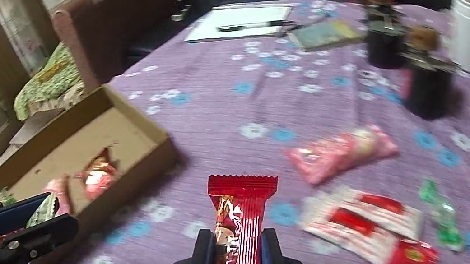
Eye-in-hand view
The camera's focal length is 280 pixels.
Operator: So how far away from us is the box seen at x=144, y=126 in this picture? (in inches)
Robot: Estimated at 12.3 inches.
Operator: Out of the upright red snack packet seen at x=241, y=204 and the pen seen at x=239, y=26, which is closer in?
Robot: The upright red snack packet, it seems.
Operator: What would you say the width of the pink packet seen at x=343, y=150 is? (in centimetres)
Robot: roughly 3.3 centimetres
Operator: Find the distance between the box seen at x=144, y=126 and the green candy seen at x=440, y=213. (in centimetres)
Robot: Best guess: 31.3 centimetres.
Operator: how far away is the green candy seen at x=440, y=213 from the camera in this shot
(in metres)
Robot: Estimated at 0.169 metres.
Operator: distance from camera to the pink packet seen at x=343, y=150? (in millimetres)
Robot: The depth is 227 millimetres.
